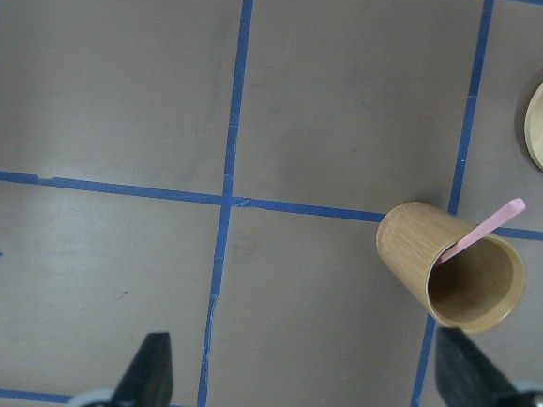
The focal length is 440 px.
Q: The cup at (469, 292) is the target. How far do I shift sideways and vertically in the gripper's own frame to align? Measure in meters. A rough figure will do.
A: 0.17 right and 0.07 down
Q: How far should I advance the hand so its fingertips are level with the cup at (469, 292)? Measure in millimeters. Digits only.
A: 228
